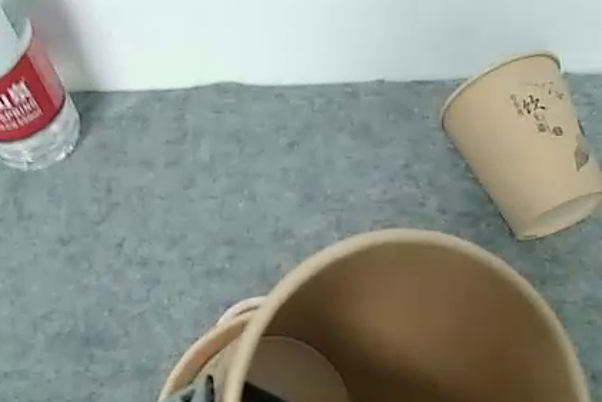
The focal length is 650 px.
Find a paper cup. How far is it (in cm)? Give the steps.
Location: (508, 119)
Endpoints: (489, 71), (567, 227)
Apparent span = √((567 − 489)² + (227 − 71)²) = 174 px
True span ≈ 9.9 cm
Depth = focal length × true span ÷ apparent span = 650 × 9.9 ÷ 174 = 37.0 cm
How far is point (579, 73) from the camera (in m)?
0.431
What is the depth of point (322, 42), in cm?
43.2
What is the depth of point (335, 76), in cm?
45.4
